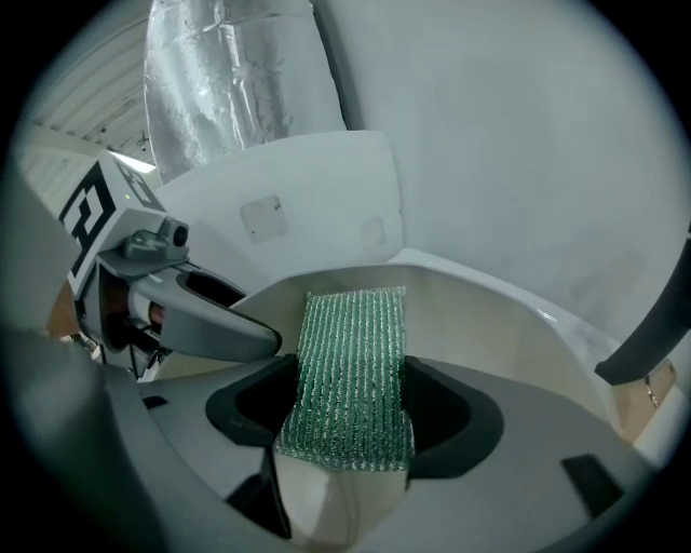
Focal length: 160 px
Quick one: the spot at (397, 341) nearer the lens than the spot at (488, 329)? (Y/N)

Y

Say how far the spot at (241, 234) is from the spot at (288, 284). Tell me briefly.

My estimate is 123 mm.

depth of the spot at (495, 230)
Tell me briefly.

It's about 182 mm away.

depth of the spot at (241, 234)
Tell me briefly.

It's about 193 mm away.

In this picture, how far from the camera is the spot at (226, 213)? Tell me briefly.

That's 175 mm.

